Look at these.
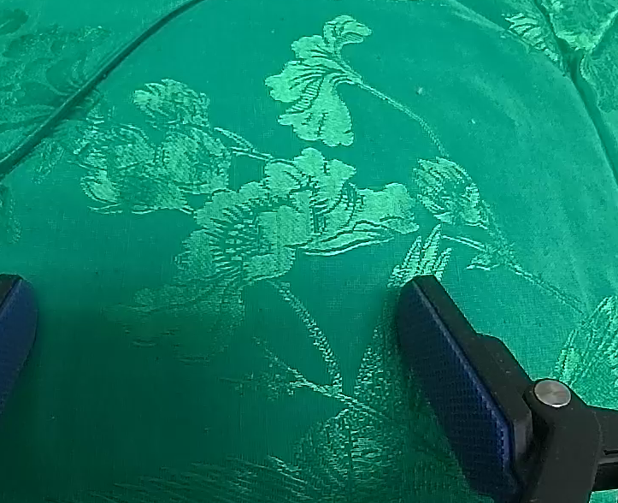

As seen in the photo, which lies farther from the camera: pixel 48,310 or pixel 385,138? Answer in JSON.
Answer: {"estimate": "pixel 385,138"}
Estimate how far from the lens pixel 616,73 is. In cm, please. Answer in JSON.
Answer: {"estimate_cm": 18.2}
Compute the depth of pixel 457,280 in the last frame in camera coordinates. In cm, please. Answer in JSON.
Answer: {"estimate_cm": 13.4}
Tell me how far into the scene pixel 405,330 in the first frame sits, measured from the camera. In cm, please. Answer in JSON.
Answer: {"estimate_cm": 12.0}
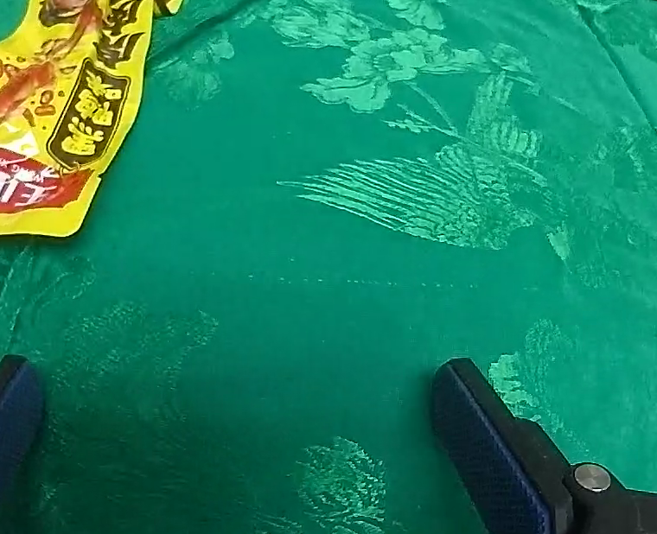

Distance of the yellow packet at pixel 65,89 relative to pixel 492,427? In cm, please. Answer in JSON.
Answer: {"estimate_cm": 15.1}
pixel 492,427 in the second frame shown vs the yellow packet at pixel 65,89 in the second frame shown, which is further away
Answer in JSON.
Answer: {"estimate": "yellow packet at pixel 65,89 in the second frame shown"}
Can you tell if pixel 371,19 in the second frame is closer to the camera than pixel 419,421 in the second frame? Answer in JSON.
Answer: {"estimate": false}
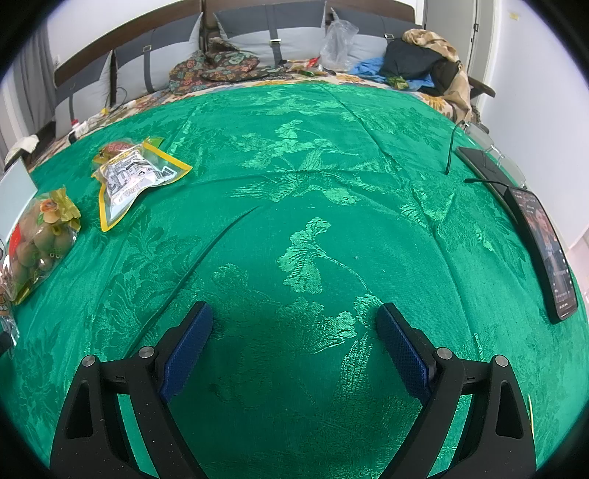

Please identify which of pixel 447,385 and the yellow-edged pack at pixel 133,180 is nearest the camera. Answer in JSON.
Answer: {"estimate": "pixel 447,385"}
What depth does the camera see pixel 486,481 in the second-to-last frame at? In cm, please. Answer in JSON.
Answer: {"estimate_cm": 9.1}
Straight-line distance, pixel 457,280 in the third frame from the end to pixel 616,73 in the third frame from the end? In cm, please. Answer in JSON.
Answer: {"estimate_cm": 12.6}
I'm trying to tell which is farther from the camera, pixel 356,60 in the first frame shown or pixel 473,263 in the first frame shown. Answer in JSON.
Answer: {"estimate": "pixel 356,60 in the first frame shown"}
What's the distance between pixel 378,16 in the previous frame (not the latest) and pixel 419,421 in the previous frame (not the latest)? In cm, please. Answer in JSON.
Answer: {"estimate_cm": 17.0}
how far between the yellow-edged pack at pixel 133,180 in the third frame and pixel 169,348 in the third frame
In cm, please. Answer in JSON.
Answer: {"estimate_cm": 17.3}
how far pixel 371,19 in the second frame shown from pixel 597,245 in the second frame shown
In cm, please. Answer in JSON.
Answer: {"estimate_cm": 13.0}
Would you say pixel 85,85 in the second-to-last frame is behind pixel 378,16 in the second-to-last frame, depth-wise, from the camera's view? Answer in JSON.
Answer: {"estimate": false}
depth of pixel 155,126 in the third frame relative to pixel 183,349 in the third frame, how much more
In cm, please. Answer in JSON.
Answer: {"estimate_cm": 22.5}
